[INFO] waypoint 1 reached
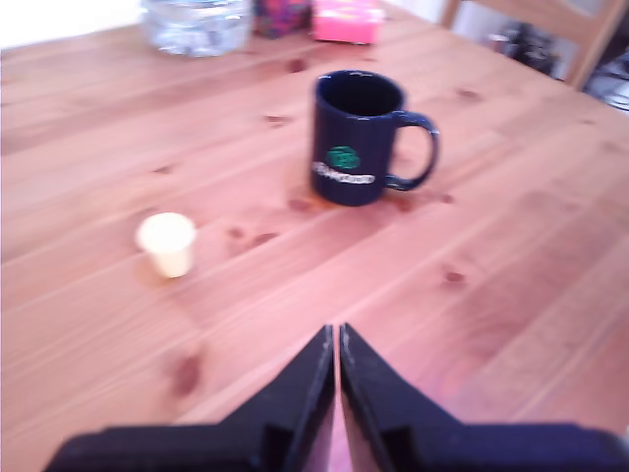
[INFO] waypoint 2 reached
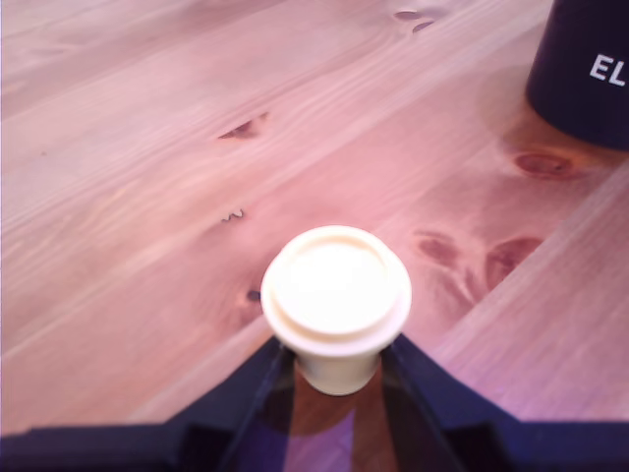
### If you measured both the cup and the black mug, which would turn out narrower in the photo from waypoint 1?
cup

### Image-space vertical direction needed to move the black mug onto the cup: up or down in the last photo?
down

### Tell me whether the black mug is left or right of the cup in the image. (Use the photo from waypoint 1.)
right

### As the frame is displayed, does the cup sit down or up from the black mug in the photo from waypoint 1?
down

